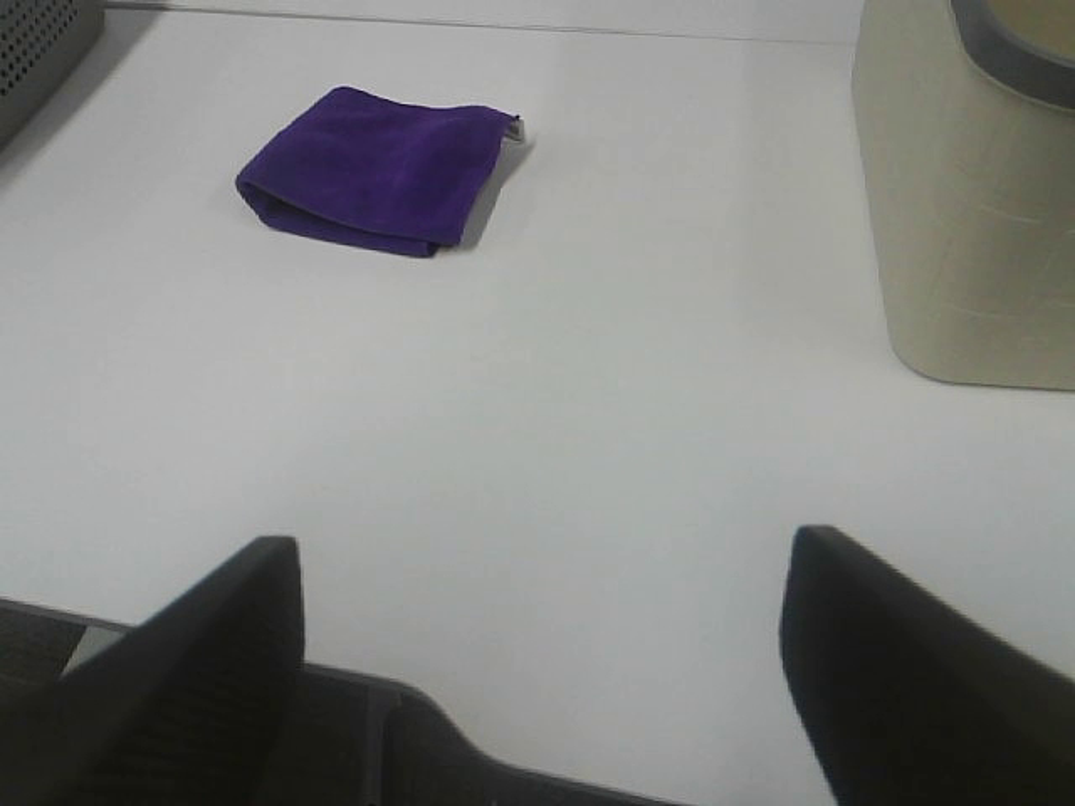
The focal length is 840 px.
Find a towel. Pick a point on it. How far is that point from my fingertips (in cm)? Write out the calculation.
Where the fingertips would meet: at (539, 592), depth ≈ 12.0 cm
Towel: at (373, 168), depth ≈ 61.9 cm
Ahead = object depth - fingertip depth = 61.9 - 12.0 = 49.9 cm
Right of the fingertips ≈ -12.1 cm
Down from the fingertips ≈ -18.2 cm
Distance = sqrt(ahead^2 + right^2 + down^2) = sqrt(49.9^2 + (-12.1)^2 + (-18.2)^2) = 54.5 cm
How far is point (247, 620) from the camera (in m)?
0.10
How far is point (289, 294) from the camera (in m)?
0.58
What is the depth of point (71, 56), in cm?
77.4
